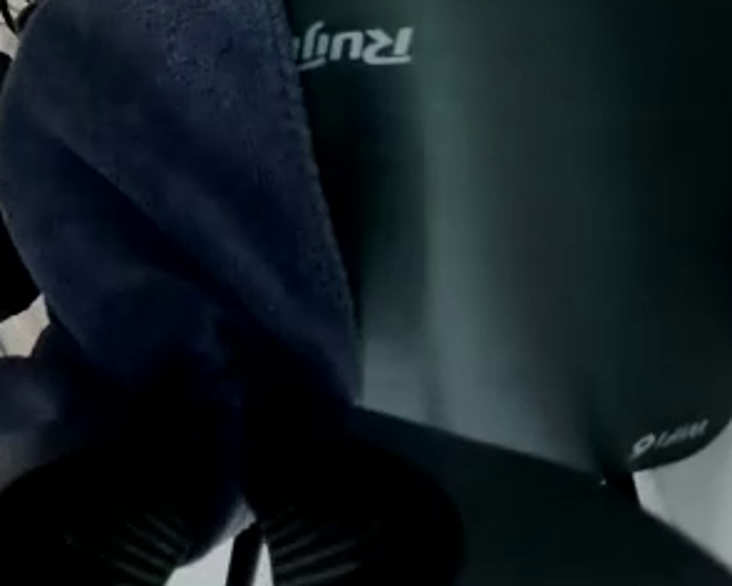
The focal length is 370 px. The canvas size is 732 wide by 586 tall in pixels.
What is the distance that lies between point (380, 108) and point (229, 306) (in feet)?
0.199

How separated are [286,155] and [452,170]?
0.121ft

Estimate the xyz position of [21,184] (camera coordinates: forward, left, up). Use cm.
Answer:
(7.0, 9.2, 2.6)

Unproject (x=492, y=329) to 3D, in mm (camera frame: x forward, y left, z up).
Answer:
(105, -33, -10)

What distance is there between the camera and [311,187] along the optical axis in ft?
0.276

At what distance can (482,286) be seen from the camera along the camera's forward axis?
98 mm

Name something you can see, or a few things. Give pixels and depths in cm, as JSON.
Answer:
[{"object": "black router", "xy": [571, 192], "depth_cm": 8.8}, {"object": "dark blue cloth", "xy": [165, 219], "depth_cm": 8.2}]

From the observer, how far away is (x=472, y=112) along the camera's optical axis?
7.6 centimetres

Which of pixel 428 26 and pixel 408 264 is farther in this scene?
pixel 408 264

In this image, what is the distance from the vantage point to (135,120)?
7.0 centimetres

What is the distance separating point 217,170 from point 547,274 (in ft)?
0.280

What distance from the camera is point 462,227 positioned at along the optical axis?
8.9 cm

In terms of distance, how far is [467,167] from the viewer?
0.082m

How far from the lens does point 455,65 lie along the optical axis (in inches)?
2.76

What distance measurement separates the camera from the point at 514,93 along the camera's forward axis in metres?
0.074

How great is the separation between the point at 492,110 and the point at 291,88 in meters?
0.044

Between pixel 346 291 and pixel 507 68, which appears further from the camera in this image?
pixel 346 291
